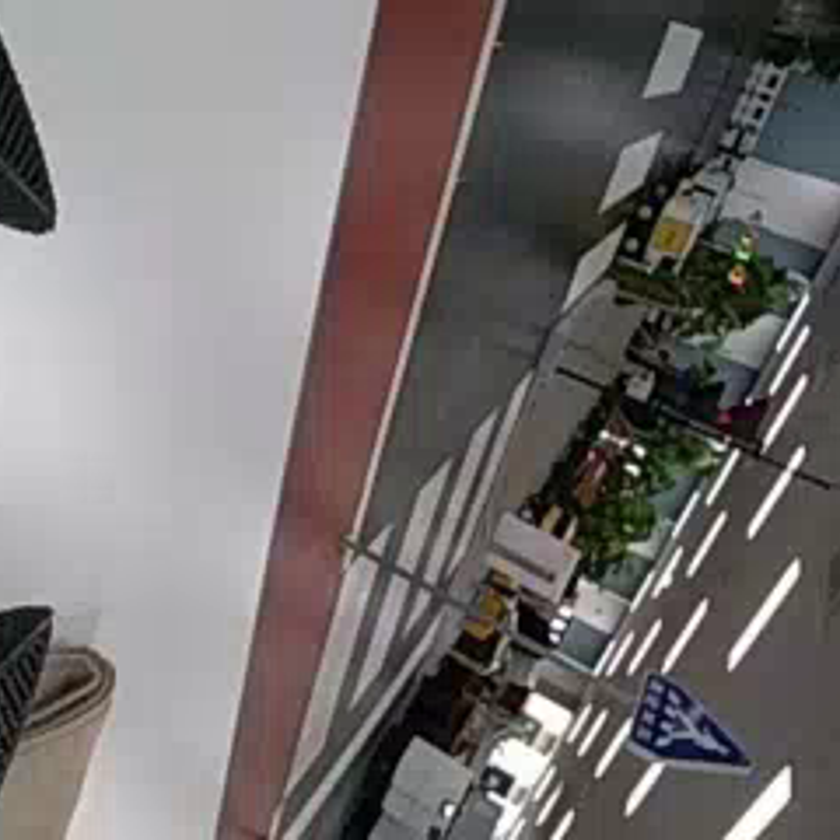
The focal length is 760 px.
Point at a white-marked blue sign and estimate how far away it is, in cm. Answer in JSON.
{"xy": [663, 722], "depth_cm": 322.3}
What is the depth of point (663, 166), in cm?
821.2
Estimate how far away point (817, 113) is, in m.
10.642
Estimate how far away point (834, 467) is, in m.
6.799
